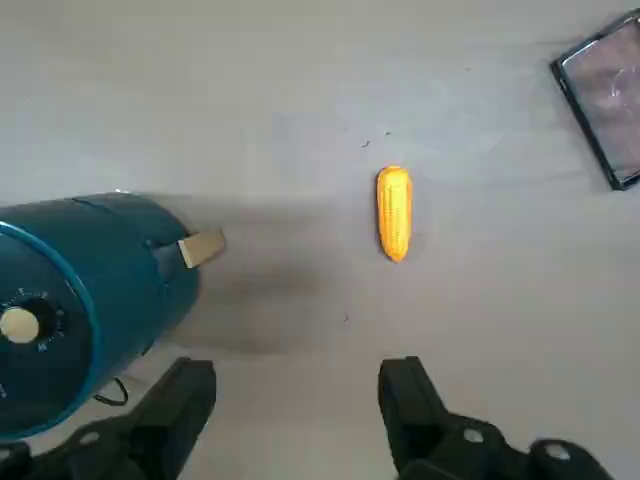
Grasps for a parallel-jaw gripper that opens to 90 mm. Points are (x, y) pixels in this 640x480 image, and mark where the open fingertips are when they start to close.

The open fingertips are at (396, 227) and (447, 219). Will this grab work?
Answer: No

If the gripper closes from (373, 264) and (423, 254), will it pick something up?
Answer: No

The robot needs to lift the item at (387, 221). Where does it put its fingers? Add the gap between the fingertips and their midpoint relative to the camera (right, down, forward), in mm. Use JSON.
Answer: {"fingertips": [[370, 215], [415, 213]], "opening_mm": 64, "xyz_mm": [101, -43, 562]}

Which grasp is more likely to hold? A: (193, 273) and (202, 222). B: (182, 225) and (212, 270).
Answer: B

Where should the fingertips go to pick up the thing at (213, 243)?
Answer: [[181, 221], [211, 276]]

